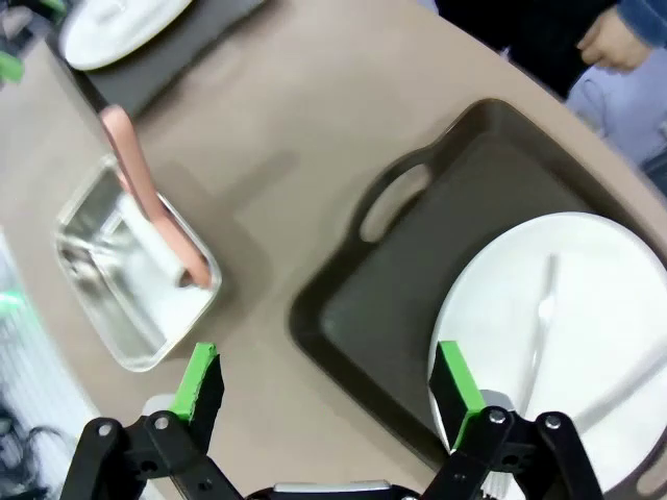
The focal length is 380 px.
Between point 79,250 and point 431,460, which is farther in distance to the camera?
point 79,250

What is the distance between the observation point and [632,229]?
29.0cm

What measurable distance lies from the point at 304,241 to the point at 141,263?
17.5 cm

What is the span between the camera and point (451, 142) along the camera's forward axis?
0.328 metres

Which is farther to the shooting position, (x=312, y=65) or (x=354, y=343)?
(x=312, y=65)

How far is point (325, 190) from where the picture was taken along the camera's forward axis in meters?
0.340

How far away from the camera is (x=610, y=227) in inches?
10.85

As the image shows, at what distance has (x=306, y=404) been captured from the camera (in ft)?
1.011

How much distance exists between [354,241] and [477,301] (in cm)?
11.6

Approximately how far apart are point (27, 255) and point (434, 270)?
19.60 inches

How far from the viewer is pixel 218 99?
0.375 metres

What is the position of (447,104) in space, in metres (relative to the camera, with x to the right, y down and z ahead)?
(0.111, -0.150, 0.340)

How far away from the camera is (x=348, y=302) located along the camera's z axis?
31.9cm

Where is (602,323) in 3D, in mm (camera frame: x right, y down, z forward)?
(240, 60, 275)

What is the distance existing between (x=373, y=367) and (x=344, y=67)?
29.7 cm

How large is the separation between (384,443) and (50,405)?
1.505 meters

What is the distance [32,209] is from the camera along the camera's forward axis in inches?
15.57

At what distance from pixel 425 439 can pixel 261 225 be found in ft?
0.784

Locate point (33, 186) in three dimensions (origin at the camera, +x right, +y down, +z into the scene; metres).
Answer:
(-0.420, -0.098, 0.402)

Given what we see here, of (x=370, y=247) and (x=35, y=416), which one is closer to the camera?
(x=370, y=247)

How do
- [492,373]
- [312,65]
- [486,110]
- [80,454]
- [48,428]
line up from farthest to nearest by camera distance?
[48,428], [312,65], [486,110], [492,373], [80,454]

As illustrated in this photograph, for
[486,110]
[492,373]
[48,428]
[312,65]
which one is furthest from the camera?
[48,428]

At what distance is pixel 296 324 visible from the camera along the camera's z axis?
0.320m
